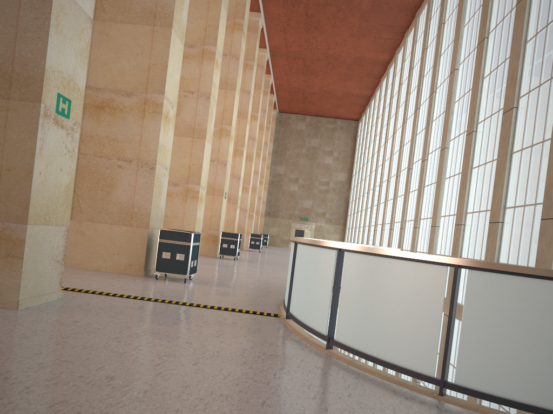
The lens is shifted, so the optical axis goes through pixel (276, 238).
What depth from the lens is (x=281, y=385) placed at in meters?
5.72

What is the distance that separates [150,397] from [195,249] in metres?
10.1

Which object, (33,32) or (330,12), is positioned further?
(330,12)

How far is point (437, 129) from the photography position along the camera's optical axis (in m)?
23.4

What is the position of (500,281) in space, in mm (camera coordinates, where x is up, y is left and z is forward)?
(-510, -2661, 5680)

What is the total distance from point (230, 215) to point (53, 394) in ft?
98.4

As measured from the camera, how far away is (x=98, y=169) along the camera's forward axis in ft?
48.4

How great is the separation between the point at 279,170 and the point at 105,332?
5558 cm

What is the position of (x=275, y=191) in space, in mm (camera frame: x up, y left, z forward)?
(6048, 105, 61861)

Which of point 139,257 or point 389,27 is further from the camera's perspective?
point 389,27

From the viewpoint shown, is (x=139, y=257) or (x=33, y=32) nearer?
(x=33, y=32)

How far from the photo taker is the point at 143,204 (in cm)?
1466

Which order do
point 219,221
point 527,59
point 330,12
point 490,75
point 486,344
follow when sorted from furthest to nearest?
point 330,12 > point 219,221 > point 490,75 > point 527,59 > point 486,344

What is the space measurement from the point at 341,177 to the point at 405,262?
5590 centimetres

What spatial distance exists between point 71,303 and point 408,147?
24773 mm

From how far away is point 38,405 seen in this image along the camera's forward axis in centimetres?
435

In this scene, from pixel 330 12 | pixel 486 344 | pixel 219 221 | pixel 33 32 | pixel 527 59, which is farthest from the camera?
pixel 330 12

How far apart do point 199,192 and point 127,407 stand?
17.2m

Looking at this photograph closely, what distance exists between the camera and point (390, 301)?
22.0 feet

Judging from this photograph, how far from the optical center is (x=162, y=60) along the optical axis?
47.9 feet

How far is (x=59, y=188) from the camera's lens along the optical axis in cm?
897

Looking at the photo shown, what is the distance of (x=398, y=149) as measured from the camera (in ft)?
108

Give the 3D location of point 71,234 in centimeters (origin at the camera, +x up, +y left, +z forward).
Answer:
(13, 633, 1476)
